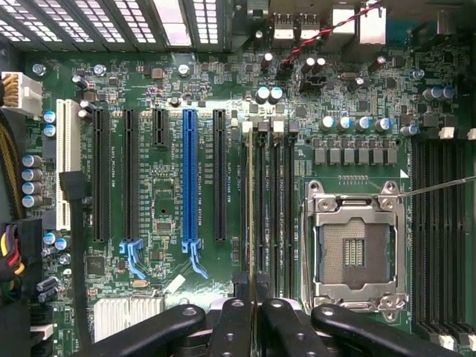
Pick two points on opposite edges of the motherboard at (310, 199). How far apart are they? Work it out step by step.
Physical size ≈ 30.6 cm
Opposite edges: (27, 205), (464, 196)
Size in the image = sqrt((464 - 27)^2 + (205 - 196)^2) = 437 px
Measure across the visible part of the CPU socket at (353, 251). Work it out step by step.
Physical size ≈ 7.1 cm
Opposite edges: (308, 252), (404, 250)
Size in the image = sqrt((404 - 308)^2 + (252 - 250)^2) = 96 px
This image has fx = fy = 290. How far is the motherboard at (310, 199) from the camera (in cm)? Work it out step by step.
Depth = focal length * physical size / size in the image = 290 * 30.6 / 437 = 20.3 cm
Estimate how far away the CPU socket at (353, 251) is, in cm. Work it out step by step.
Depth = focal length * physical size / size in the image = 290 * 7.1 / 96 = 21.4 cm
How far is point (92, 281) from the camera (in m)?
0.20
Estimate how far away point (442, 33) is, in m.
0.19
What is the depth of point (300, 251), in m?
0.21
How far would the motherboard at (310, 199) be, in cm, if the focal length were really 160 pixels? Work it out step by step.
Depth = focal length * physical size / size in the image = 160 * 30.6 / 437 = 11.2 cm
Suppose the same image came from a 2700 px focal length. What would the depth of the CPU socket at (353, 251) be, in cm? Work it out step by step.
Depth = focal length * physical size / size in the image = 2700 * 7.1 / 96 = 199.7 cm
